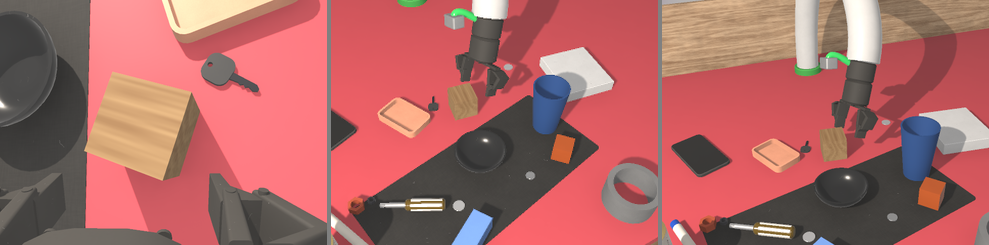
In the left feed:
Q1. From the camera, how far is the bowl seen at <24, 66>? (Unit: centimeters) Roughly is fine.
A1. 22 cm

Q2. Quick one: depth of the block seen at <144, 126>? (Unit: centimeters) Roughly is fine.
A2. 14 cm

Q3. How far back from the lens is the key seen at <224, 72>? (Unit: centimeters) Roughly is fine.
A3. 18 cm

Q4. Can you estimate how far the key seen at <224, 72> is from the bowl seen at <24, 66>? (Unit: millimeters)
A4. 182 mm

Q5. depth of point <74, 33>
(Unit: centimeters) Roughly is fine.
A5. 22 cm

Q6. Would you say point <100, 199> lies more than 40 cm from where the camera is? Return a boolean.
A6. false

